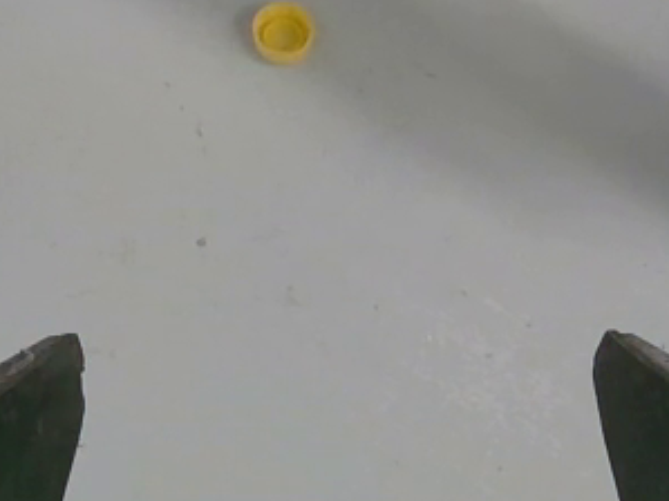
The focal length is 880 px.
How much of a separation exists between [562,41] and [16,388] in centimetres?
39.6

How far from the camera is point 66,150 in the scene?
0.423 m

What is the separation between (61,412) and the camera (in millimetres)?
140

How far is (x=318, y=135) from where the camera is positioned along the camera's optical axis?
0.433 meters

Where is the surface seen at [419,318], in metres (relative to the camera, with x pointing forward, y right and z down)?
(0.405, 0.040, 0.032)

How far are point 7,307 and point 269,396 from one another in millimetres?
125

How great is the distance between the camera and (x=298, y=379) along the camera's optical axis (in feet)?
1.289

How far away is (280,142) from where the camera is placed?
0.430 metres

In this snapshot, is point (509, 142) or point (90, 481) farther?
point (509, 142)

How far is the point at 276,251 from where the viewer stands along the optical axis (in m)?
0.412

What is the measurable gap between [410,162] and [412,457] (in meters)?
0.142

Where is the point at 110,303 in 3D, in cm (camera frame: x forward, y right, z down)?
(40.0, -10.2, 2.4)

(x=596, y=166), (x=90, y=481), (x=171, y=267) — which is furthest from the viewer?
(x=596, y=166)

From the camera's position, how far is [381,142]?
43.3cm

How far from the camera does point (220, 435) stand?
383 mm

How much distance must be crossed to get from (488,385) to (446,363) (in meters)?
0.022

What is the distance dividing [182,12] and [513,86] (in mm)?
175

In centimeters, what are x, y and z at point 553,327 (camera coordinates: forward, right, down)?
(40.7, 10.3, 3.6)

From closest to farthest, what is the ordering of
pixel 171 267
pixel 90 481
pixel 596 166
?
pixel 90 481, pixel 171 267, pixel 596 166

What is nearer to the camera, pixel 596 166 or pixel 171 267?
pixel 171 267

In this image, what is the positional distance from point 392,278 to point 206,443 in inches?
4.45

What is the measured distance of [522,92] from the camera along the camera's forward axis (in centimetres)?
44.7

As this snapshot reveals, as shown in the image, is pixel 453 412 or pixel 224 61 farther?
pixel 224 61
